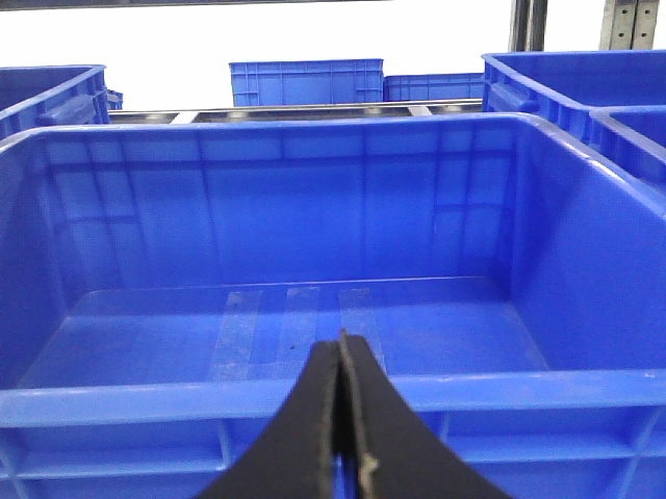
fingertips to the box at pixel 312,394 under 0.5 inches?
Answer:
Nope
